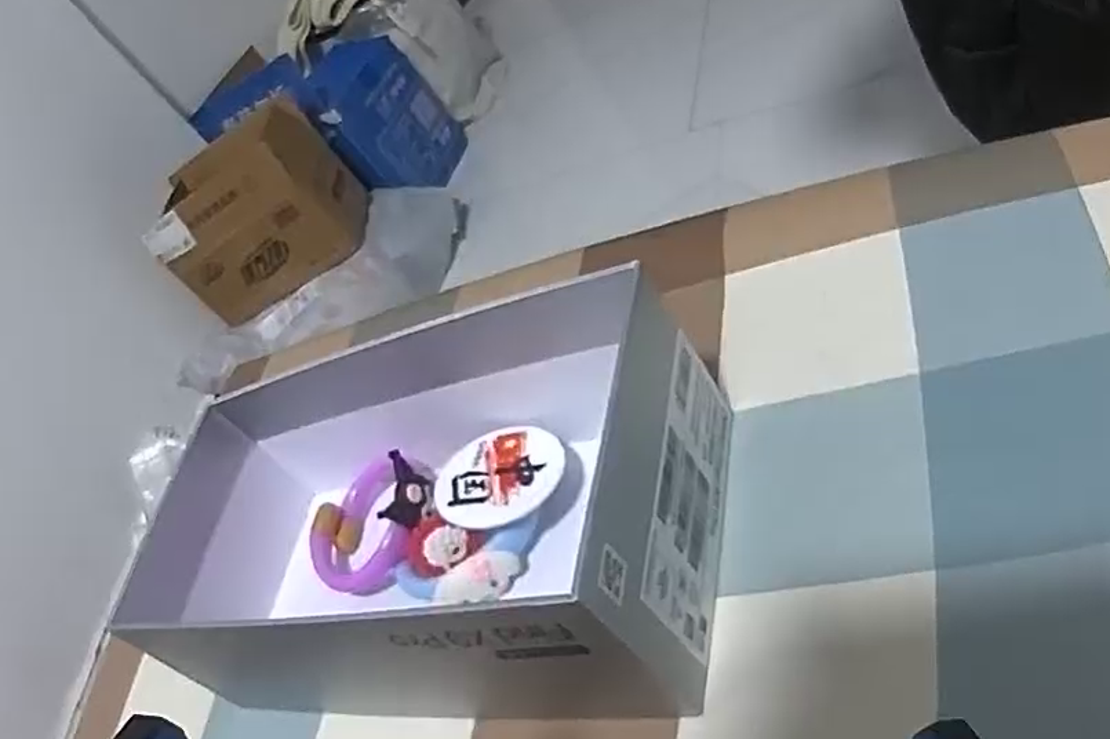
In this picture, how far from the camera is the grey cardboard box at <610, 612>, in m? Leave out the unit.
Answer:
0.168
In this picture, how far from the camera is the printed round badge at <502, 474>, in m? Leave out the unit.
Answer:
0.257
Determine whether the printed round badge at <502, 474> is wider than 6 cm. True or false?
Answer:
false
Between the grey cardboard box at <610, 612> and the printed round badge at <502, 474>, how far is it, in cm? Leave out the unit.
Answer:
9.8
